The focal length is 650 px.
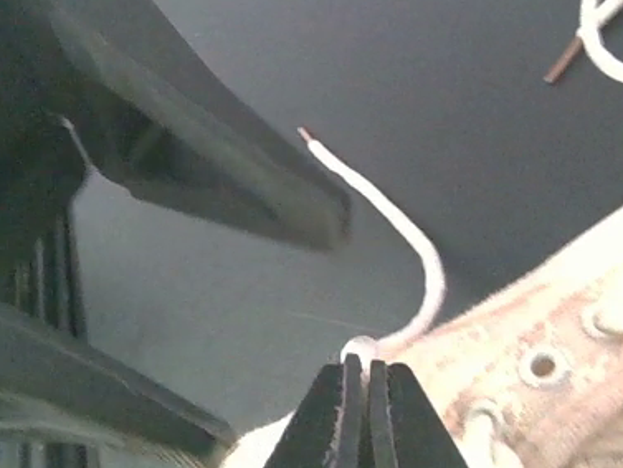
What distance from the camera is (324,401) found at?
8.0 centimetres

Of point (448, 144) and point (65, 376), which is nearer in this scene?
point (65, 376)

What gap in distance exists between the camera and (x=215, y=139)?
0.366 feet

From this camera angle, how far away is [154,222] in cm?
37.8

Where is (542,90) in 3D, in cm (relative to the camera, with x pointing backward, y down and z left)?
(-22.4, -5.1, -8.3)

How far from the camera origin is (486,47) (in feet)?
0.828

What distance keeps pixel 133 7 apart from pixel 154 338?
0.772 ft

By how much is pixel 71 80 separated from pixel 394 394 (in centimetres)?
9.0

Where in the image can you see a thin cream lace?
(407, 224)

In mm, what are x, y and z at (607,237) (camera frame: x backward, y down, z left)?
(-135, 1, -63)

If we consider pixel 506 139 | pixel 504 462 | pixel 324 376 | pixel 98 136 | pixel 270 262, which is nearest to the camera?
pixel 324 376

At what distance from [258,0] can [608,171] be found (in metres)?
0.288

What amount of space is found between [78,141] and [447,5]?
18.9 centimetres

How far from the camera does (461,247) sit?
22.1 cm

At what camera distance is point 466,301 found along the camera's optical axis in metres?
0.211

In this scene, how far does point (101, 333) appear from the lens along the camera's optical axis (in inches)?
14.29

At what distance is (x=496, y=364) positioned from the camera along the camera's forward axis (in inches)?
5.07

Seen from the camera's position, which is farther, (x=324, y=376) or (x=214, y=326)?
(x=214, y=326)
